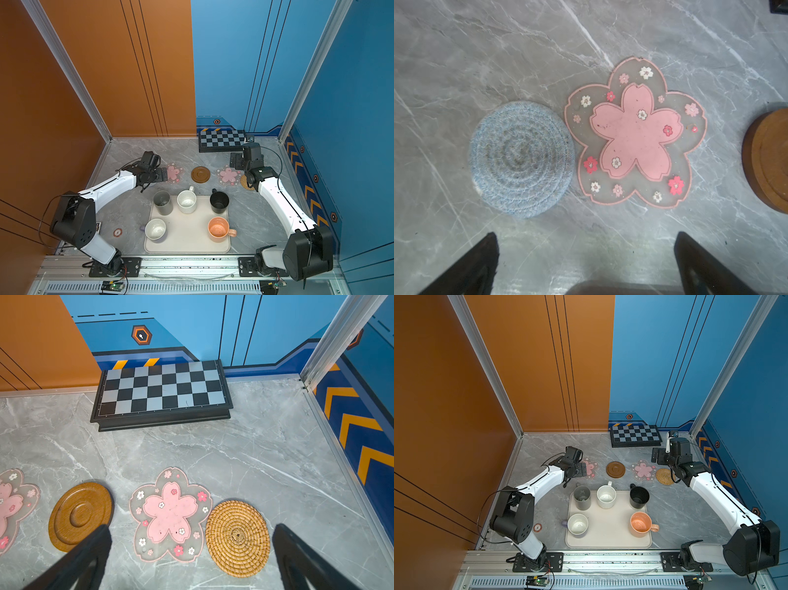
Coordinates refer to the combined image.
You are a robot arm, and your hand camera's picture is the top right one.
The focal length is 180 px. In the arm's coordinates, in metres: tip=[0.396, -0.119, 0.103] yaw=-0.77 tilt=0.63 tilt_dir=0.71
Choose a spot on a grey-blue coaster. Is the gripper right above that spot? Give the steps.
Grey-blue coaster: at (521, 160)
Spot straight below the gripper: (578, 209)
Gap right in the image ≈ -0.058 m
Gap up in the image ≈ 0.047 m
Image right, in the arm's axes = (cos(yaw), sin(yaw)) = (cos(-0.77), sin(-0.77)) = (0.718, -0.696)
Image up, in the arm's axes = (-sin(yaw), cos(yaw)) = (0.696, 0.718)
Move = gap right · image right + gap up · image up = -0.058 · (0.718, -0.696) + 0.047 · (0.696, 0.718) = (-0.009, 0.074) m
New position = tip + move = (0.396, -0.119) + (-0.009, 0.074) = (0.387, -0.045) m
Distance to move = √((-0.009)² + 0.074²) = 0.075 m
Lined up (within 0.02 m)? 0.075 ≥ 0.02, so no
